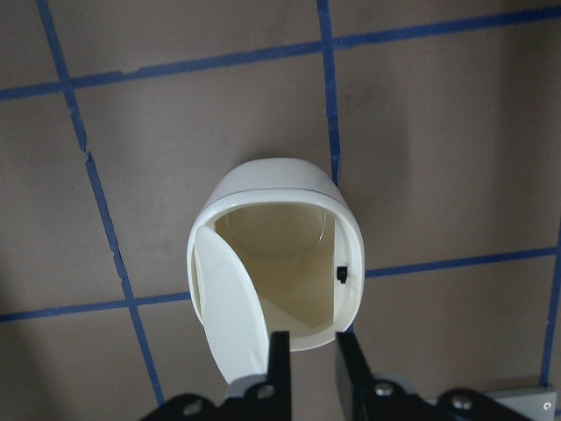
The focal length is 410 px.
The distance between the camera and the surface at (181,24) comes out to 0.356 metres.
The distance between the camera and the surface at (187,30) comes out to 0.358 metres.
The distance between the camera and the surface at (66,326) comes out to 0.470 metres.
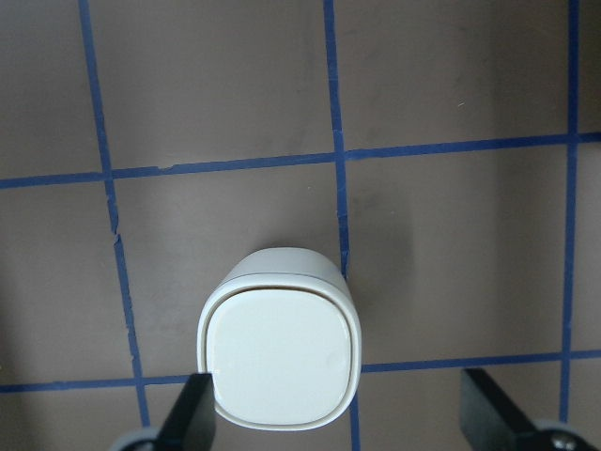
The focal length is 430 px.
The distance between the camera and the surface at (152,19) comes out to 0.423 metres.
The distance between the camera and the surface at (146,387) comes out to 0.497 metres.
The distance between the camera and the surface at (31,425) comes out to 0.512 metres.
